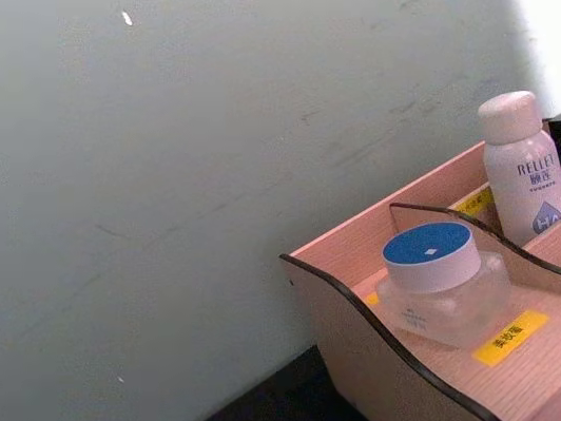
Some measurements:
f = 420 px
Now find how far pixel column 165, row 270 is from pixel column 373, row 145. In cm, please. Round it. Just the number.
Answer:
26
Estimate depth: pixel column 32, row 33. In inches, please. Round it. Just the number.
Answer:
12
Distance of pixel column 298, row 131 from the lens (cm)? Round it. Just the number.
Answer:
42
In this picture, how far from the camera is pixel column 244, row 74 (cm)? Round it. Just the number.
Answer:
39
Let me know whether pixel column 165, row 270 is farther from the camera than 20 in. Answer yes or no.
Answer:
no
